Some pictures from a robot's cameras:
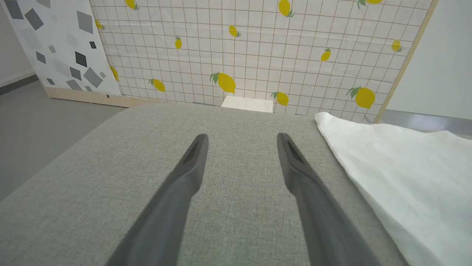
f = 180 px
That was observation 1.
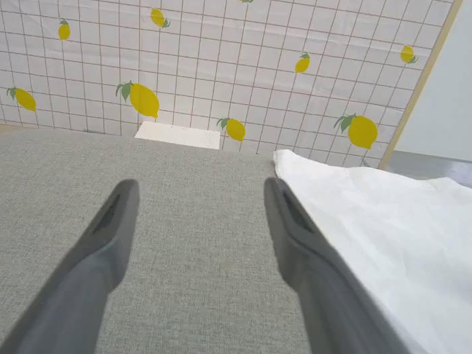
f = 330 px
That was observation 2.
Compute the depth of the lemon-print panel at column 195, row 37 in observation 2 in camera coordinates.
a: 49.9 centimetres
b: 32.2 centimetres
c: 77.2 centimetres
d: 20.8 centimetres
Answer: c
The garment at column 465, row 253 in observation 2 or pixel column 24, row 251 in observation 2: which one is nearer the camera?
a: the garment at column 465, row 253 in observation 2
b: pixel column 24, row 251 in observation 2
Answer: b
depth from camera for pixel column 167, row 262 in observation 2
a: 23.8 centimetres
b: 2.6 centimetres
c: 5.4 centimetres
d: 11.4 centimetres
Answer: a
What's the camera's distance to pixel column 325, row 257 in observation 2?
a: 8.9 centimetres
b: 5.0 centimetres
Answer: a
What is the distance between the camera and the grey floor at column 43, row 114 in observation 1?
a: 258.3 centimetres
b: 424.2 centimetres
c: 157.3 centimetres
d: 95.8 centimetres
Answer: d
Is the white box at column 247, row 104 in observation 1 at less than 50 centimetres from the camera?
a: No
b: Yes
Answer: a
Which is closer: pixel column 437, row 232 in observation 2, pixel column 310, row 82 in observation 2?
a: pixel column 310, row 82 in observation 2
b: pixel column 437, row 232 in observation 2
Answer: b
